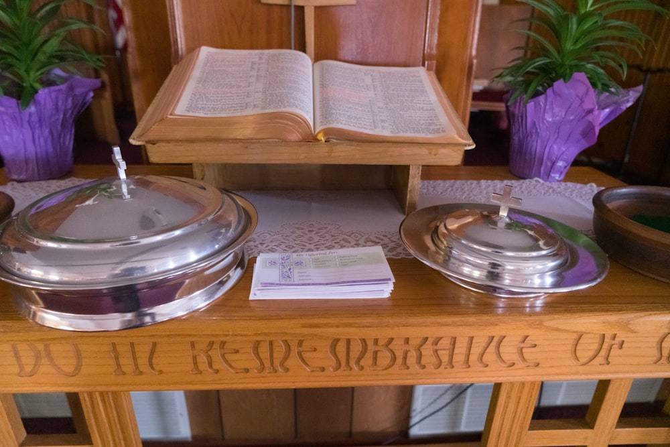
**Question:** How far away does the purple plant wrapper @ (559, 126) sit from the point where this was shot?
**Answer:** 100.2 centimeters.

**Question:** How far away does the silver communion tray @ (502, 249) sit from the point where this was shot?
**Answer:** 70.4 centimeters.

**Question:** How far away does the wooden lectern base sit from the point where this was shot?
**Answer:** 101.4 centimeters.

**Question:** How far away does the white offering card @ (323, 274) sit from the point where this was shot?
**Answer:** 74.8 centimeters.

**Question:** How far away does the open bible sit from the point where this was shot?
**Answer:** 80.4 centimeters.

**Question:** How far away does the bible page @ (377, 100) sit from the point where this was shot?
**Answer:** 87.2 centimeters.

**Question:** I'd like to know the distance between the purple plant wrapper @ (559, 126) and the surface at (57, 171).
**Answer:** 82.5 centimeters.

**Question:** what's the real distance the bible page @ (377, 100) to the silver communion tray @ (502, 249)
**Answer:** 29.5 centimeters.

